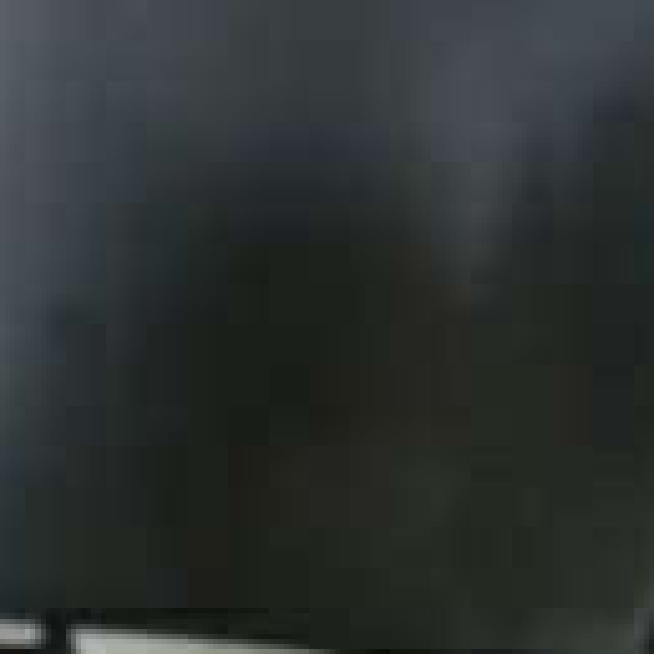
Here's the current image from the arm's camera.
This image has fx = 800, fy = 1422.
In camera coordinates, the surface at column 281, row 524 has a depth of 3.7 in.
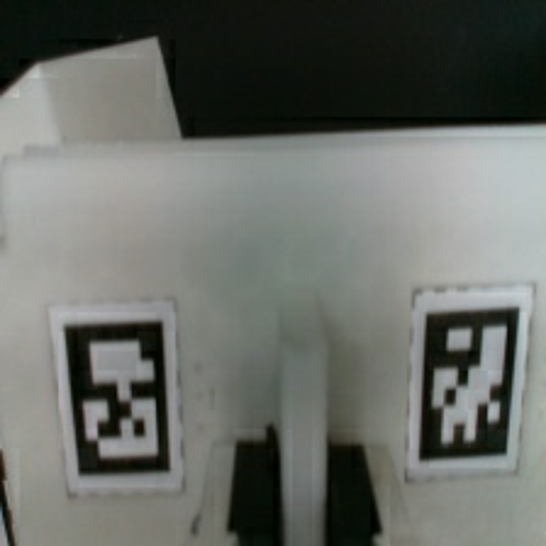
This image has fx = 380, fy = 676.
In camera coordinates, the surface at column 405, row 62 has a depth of 5.1 in.
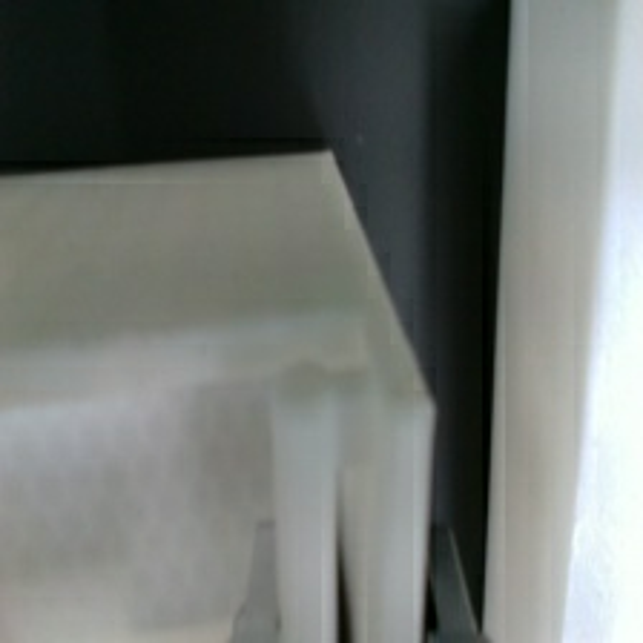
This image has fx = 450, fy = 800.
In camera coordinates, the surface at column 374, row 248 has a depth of 3.9 in.
